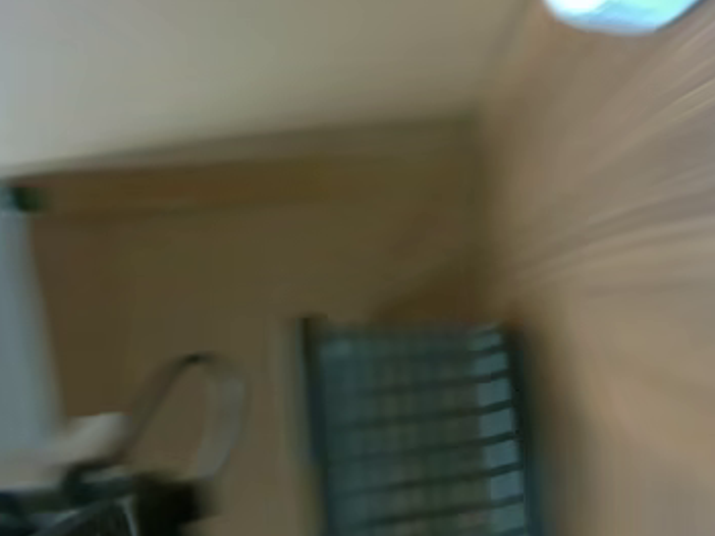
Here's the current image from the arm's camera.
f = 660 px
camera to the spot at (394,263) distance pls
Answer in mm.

1131 mm

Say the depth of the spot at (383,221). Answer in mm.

1136 mm

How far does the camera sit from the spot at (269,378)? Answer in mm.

1139 mm

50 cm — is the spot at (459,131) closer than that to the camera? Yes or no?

No

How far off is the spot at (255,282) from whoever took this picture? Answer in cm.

115.0 cm

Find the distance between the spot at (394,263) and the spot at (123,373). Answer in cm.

48.9 cm

